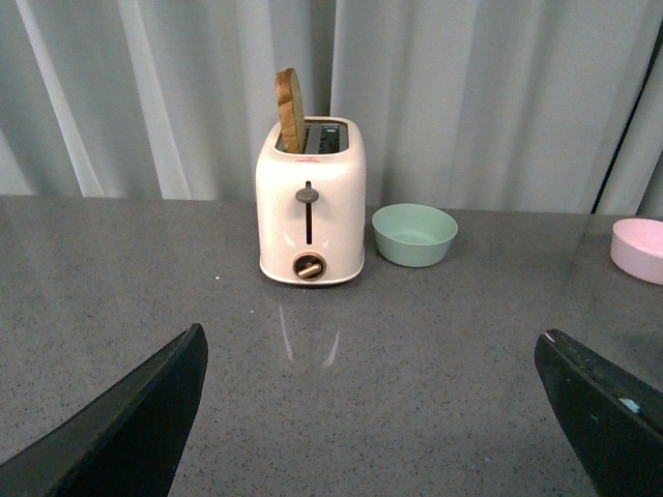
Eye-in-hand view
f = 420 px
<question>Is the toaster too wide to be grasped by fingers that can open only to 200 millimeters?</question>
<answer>nope</answer>
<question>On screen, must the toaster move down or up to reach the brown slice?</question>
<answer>up</answer>
